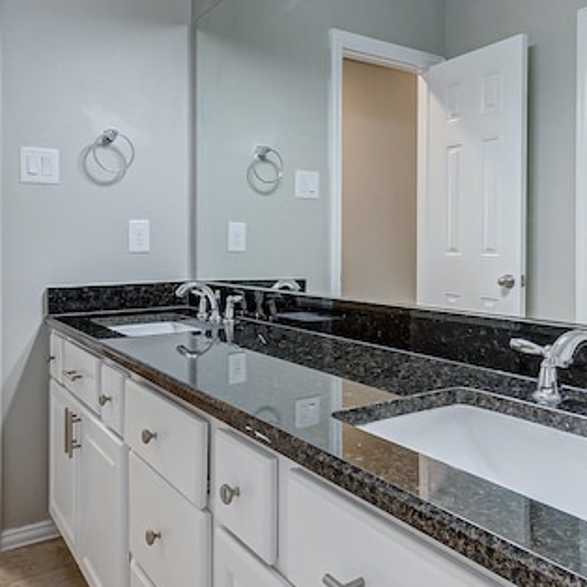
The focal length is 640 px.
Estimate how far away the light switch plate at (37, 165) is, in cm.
211.5
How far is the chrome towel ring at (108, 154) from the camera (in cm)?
225.6
